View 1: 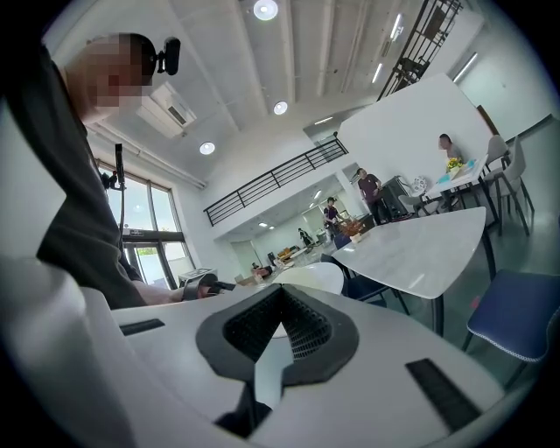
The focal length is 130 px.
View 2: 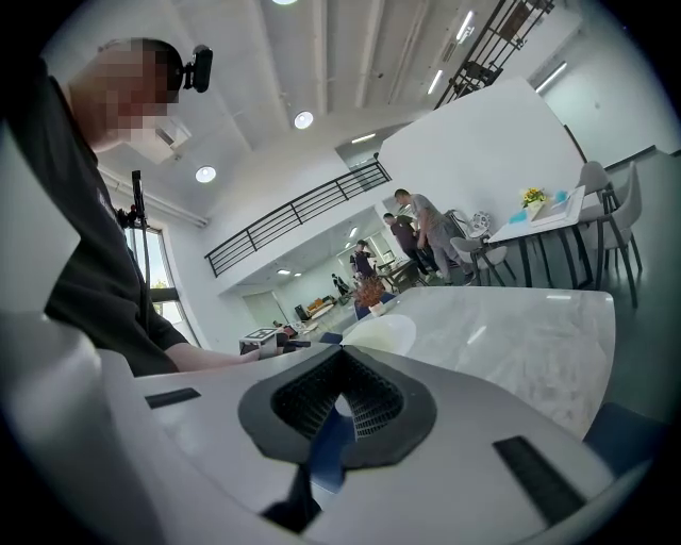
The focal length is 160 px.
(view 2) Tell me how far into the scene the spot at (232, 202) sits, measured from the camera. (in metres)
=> 4.11
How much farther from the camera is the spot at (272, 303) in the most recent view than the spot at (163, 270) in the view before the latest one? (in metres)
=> 4.47
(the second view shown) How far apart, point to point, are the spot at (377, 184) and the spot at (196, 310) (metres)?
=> 5.82
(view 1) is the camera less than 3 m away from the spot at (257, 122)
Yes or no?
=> no
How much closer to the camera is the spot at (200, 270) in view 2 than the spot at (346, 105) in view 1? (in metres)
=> 1.04
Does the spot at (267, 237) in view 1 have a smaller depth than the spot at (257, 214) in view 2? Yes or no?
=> no
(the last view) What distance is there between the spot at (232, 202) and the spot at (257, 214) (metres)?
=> 1.00
